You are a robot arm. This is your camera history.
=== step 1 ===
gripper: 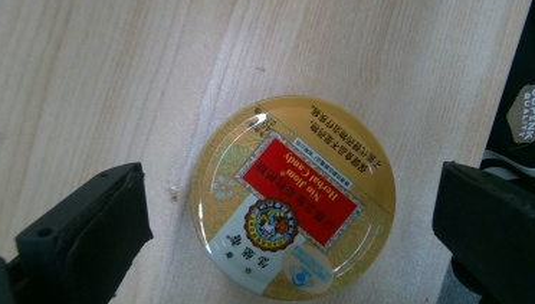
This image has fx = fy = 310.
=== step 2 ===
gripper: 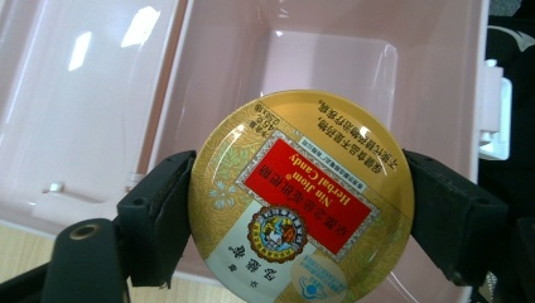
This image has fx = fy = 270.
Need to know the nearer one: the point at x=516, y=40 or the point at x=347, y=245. the point at x=347, y=245
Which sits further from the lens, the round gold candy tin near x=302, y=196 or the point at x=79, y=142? the point at x=79, y=142
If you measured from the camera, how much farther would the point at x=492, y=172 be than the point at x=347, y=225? 8 inches
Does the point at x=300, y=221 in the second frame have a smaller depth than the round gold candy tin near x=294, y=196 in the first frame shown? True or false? true
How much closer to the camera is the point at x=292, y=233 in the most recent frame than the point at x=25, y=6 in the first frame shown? 2 inches
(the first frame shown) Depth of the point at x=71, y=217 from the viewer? 2 inches
